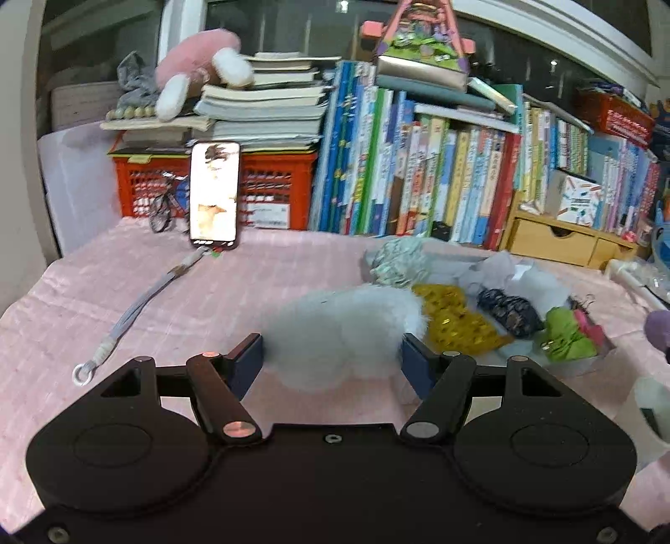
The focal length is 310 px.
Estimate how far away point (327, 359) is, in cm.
14.0
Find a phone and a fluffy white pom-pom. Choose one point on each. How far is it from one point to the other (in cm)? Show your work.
Phone: pixel (215, 161), depth ≈ 41.2 cm
Fluffy white pom-pom: pixel (324, 339), depth ≈ 14.2 cm
Gap in the image plane ≈ 24.7 cm
Depth gap = 41.2 - 14.2 = 27.0 cm
Total distance = sqrt(gap in the image plane^2 + depth gap^2) = sqrt(24.7^2 + 27.0^2) = 36.6 cm
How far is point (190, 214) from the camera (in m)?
0.431
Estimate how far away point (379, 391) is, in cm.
24.7
